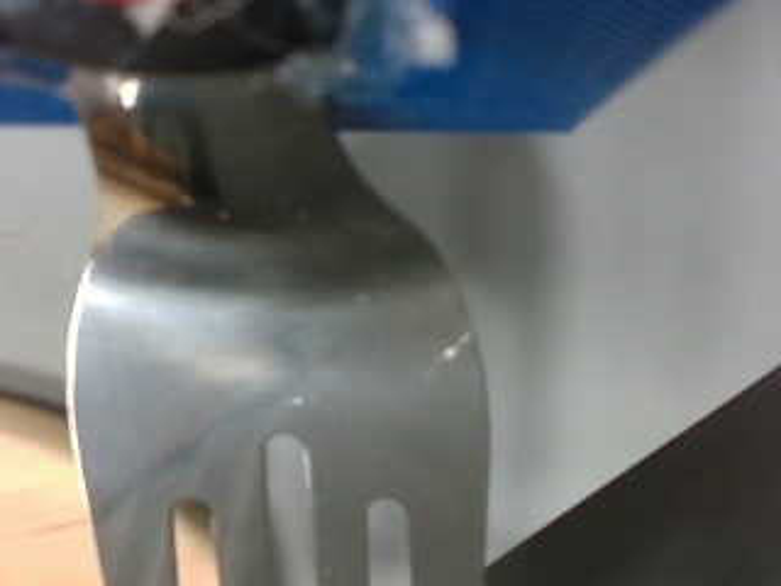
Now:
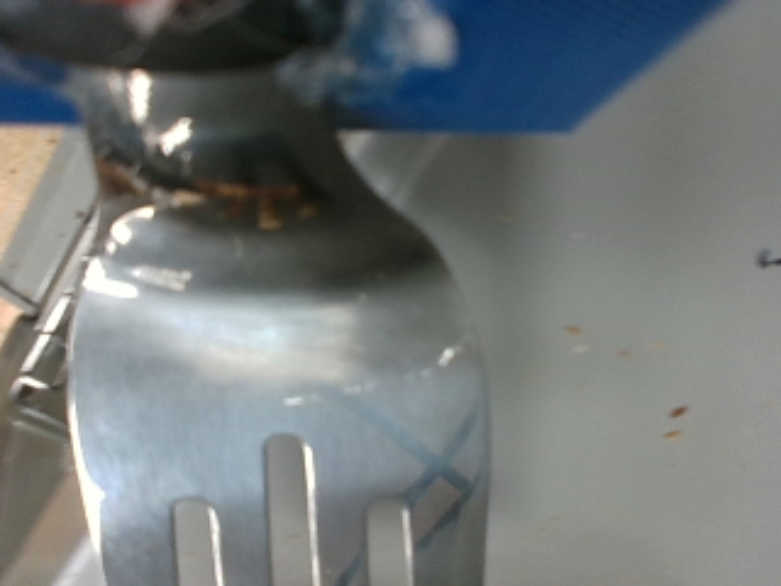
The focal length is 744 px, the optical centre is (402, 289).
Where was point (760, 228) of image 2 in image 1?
out of view
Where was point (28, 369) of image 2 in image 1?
out of view
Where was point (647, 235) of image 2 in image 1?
out of view
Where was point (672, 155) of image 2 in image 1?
out of view
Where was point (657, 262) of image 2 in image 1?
out of view
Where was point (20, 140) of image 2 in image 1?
out of view
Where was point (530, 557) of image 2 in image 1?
out of view
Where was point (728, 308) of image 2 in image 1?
out of view
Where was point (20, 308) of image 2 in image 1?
out of view
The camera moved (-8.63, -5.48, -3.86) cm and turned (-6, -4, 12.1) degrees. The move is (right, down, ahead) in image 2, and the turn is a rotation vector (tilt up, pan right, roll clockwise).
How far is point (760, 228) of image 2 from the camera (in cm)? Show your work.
In image 1: out of view, so can't triangulate
Depth by eye: about 12.3 cm
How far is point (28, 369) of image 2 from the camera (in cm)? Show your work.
In image 1: out of view, so can't triangulate
Depth by eye: about 27.5 cm
